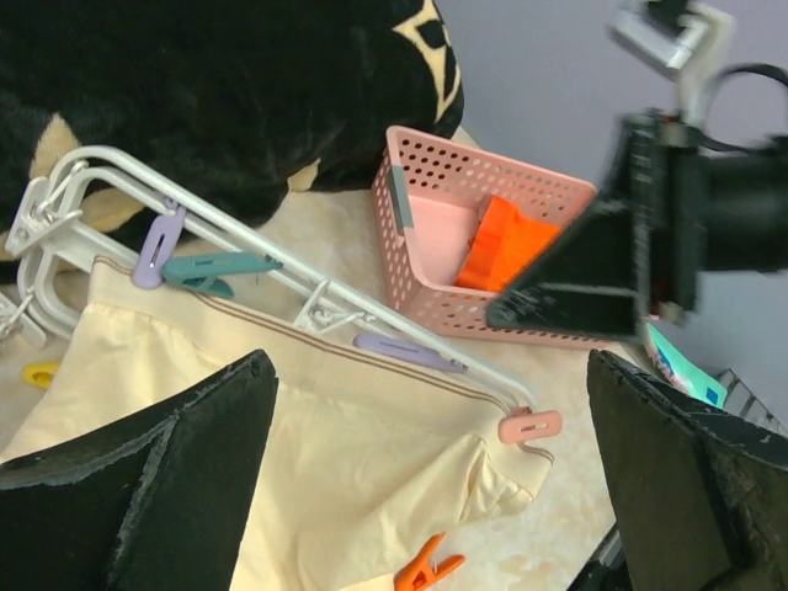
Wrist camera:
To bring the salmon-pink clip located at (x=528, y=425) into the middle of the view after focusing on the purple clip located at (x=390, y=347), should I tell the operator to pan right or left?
Right.
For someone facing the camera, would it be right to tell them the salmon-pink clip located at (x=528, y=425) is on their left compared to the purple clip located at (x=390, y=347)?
Yes.
